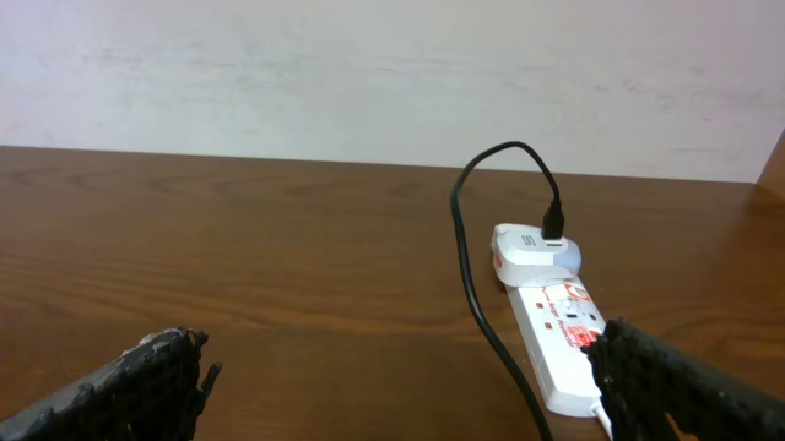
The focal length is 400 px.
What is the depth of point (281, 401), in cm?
26.8
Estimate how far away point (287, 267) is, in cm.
39.4
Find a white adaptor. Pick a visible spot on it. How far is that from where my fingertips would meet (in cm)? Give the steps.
Where the fingertips would meet: pixel (388, 364), depth: about 9.5 cm
White adaptor: pixel (535, 262), depth: about 33.1 cm
Ahead = object depth - fingertip depth = 33.1 - 9.5 = 23.6 cm
Right of the fingertips: about 12.2 cm
Down from the fingertips: about 0.2 cm
Total distance = sqrt(ahead^2 + right^2 + down^2) = sqrt(23.6^2 + 12.2^2 + 0.2^2) = 26.6 cm
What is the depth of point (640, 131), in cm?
58.9
